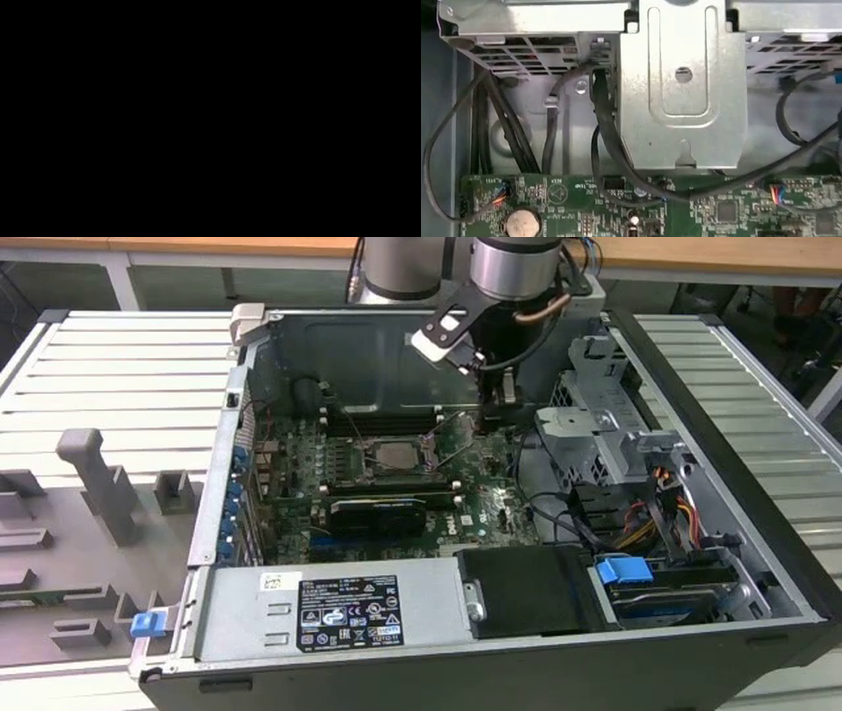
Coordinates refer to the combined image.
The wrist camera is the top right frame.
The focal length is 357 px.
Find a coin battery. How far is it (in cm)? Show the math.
Location: (522, 225)
Edges: (507, 217), (537, 234)
Size in the image = √((537 - 507)² + (234 - 217)²) = 34 px
True size ≈ 2.1 cm
Depth = focal length · true size / size in the image = 357 · 2.1 / 34 = 22.1 cm
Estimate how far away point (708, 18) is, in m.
0.14
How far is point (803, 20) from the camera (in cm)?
13.8
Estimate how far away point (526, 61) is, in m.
0.19
